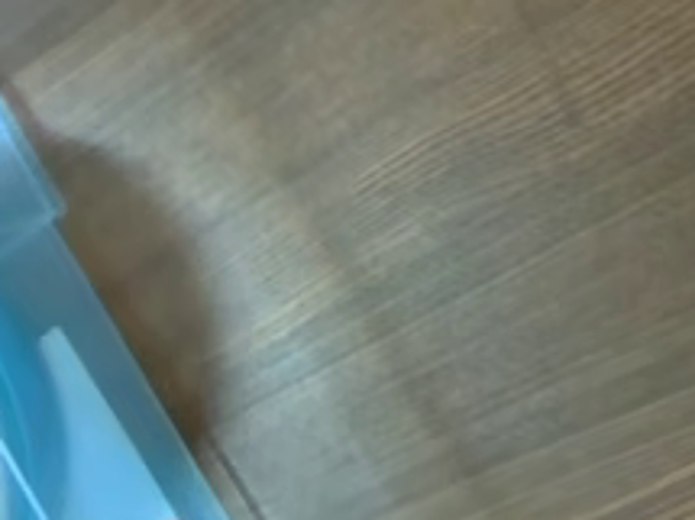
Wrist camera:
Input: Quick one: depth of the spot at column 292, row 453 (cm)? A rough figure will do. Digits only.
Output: 44
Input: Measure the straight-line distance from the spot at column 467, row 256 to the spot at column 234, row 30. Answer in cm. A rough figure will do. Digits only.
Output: 13
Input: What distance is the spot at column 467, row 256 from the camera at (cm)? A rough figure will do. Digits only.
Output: 40
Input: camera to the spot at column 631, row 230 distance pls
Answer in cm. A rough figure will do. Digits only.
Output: 37
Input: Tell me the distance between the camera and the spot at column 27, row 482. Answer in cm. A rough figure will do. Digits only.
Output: 37
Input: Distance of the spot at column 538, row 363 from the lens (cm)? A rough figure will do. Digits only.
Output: 40
